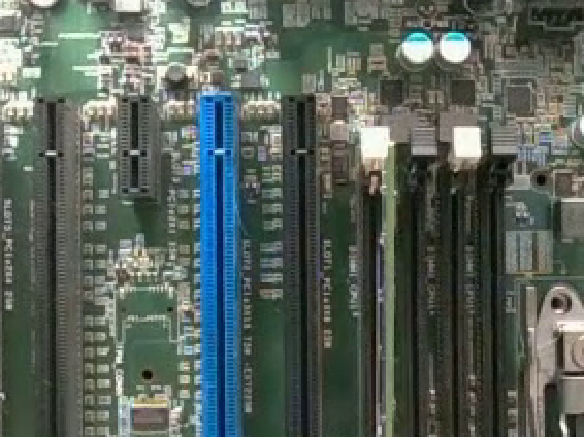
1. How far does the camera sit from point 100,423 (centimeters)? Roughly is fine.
21 centimeters
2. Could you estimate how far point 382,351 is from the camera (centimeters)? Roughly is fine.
21 centimeters
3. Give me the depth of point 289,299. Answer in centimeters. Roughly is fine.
21 centimeters
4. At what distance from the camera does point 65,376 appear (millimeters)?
204 millimeters
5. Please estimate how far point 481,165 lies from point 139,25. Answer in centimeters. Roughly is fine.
10 centimeters
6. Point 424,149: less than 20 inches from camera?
Yep
